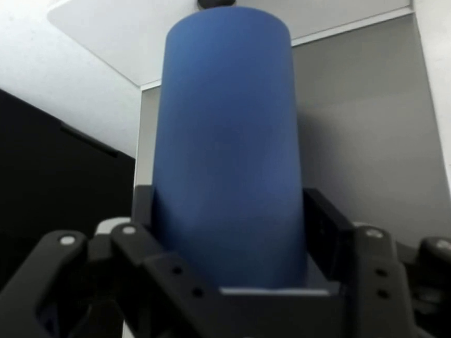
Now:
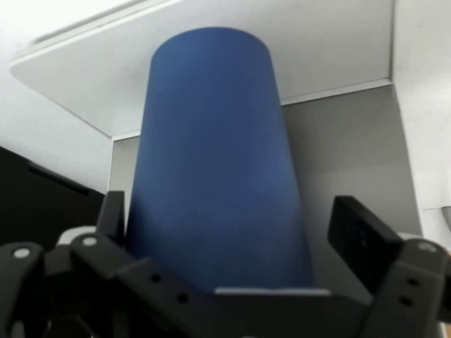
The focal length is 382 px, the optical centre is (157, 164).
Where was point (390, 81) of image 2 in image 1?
[411, 10]
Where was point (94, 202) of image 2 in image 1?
[121, 164]
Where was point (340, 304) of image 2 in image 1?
on the gripper
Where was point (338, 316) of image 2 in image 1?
on the gripper
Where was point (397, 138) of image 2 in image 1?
[418, 63]
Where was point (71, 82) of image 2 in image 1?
[103, 26]
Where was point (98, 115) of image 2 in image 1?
[127, 62]
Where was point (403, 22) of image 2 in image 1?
out of view
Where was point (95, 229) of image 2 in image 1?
on the gripper
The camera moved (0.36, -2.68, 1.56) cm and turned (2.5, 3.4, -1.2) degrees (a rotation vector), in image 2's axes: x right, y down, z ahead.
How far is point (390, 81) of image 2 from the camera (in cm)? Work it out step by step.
Same point in image 1: (411, 10)
Lens distortion: small
Without the rotation = (411, 10) rotated by (-2.5, -3.4, 1.2) degrees = (379, 39)
Shift in y = 39 − 81 = -42 px
Pixels from centre = 39 − 164 = -125 px
Depth = (focal length × move down − pixels from centre × move ahead) ÷ shift = (382 × (-2.68) − (-125) × 1.56) ÷ (-42) = (-1023.76 − (-195)) ÷ (-42) = -828.76 ÷ (-42) = 19.7 cm
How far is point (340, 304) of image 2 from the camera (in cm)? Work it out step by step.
Same point in image 1: it moves with the camera, so can't triangulate
Depth ≈ 9.3 cm
